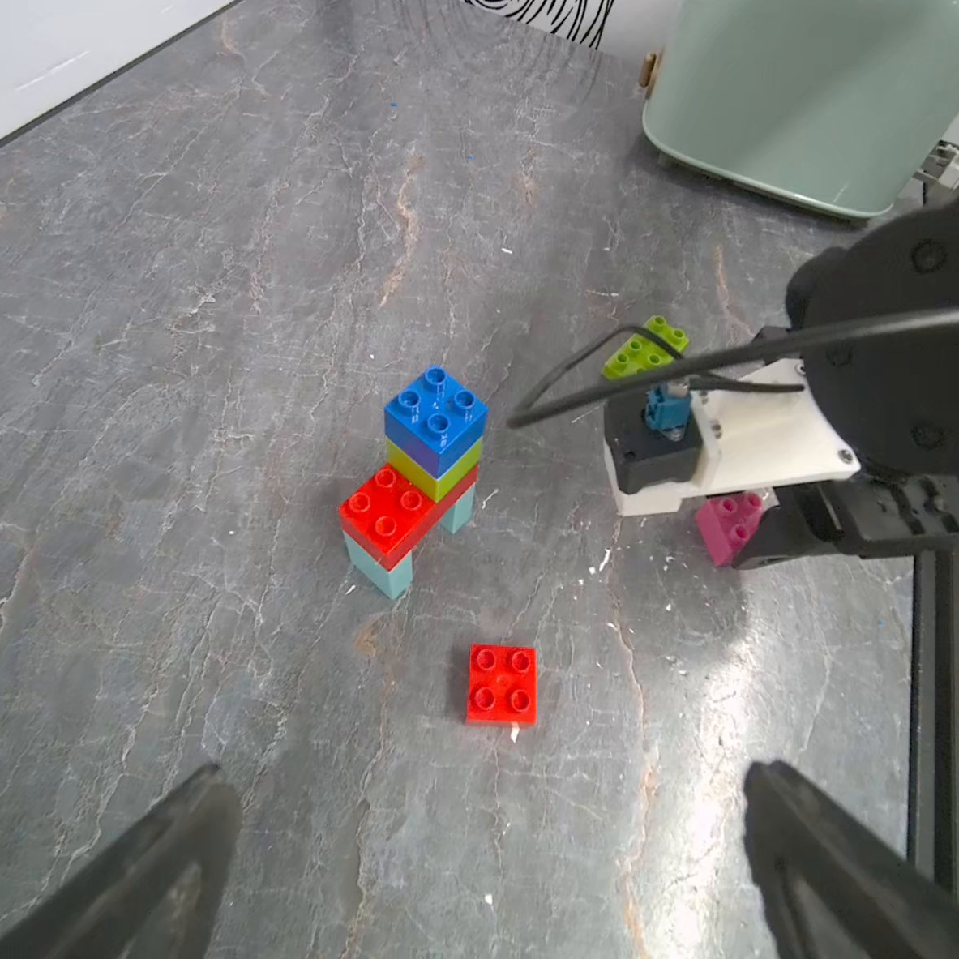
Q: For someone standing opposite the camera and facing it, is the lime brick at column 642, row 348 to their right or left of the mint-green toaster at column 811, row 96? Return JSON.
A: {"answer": "right"}
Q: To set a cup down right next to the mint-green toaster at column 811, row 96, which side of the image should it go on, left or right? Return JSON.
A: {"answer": "right"}
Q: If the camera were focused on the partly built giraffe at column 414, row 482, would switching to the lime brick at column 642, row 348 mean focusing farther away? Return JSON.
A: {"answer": "yes"}
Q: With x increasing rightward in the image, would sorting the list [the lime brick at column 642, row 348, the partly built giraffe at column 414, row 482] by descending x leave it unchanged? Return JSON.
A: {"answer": "yes"}
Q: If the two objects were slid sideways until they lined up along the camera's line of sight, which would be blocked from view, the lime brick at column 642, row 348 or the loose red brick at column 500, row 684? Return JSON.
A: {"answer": "the lime brick"}
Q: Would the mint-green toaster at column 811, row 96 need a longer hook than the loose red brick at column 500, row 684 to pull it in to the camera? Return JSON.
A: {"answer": "yes"}
